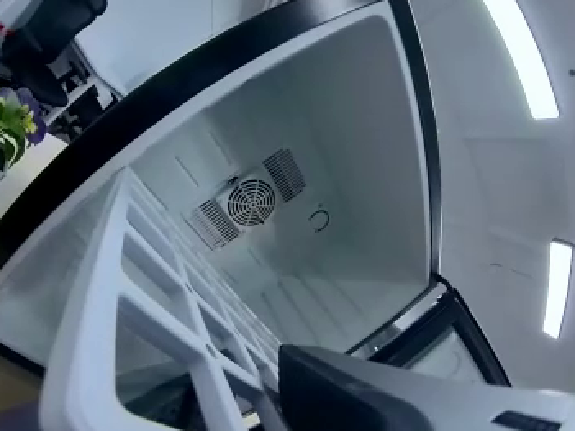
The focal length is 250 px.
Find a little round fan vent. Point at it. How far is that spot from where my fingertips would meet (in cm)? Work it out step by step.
Where the fingertips would meet: pixel (271, 344), depth ~ 11.0 cm
Little round fan vent: pixel (249, 204), depth ~ 39.7 cm
Forward = object depth - fingertip depth = 39.7 - 11.0 = 28.7 cm
Right of the fingertips ~ -1.6 cm
Down from the fingertips ~ -9.6 cm
Distance = sqrt(forward**2 + right**2 + down**2) = sqrt(28.7**2 + (-1.6)**2 + (-9.6)**2) = 30.3 cm
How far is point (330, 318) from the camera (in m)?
0.380
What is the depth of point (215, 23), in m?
2.705
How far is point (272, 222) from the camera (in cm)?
43.7
